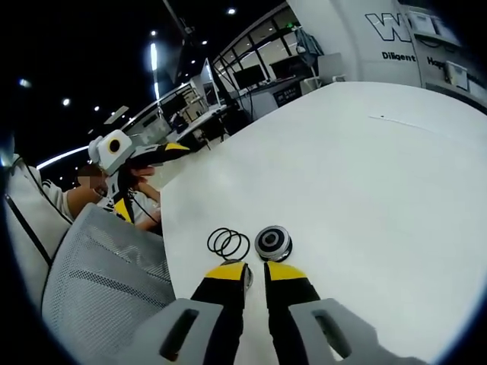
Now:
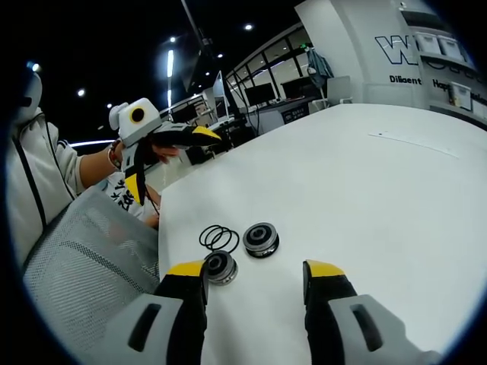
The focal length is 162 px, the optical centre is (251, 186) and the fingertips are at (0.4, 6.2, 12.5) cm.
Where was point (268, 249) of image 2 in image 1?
[283, 254]
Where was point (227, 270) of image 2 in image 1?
[246, 276]
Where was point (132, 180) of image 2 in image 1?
[120, 205]
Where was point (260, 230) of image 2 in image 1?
[272, 235]
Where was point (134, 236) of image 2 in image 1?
[138, 247]
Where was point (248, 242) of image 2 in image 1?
[261, 249]
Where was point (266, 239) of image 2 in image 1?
[280, 245]
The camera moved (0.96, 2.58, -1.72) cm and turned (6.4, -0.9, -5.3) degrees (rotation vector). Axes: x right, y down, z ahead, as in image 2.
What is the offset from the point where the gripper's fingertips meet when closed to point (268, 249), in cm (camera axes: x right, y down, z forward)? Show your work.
Same point in image 1: (283, 254)
Lens distortion: too large to triangulate
Depth ≈ 17.1 cm
Right of the camera ≈ 2.0 cm
Down from the camera ≈ 7.0 cm
Offset = (right, down, depth) - fingertips = (2.0, 7.0, 17.1) - (0.4, 6.2, 12.5) = (1.6, 0.8, 4.6) cm
Would the fingertips close on that exact spot? no
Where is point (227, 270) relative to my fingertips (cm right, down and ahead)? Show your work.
Same point in image 1: (246, 276)
Lens distortion: too large to triangulate
Depth ≈ 15.7 cm
Right of the camera ≈ -2.5 cm
Down from the camera ≈ 9.0 cm
Offset = (right, down, depth) - fingertips = (-2.5, 9.0, 15.7) - (0.4, 6.2, 12.5) = (-2.9, 2.8, 3.2) cm
Would the fingertips close on that exact spot? no
